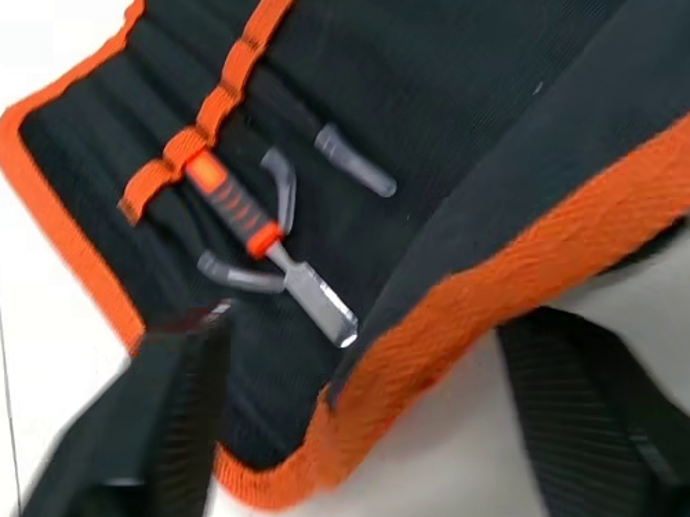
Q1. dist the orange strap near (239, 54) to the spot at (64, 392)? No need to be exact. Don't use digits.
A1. Thirteen centimetres.

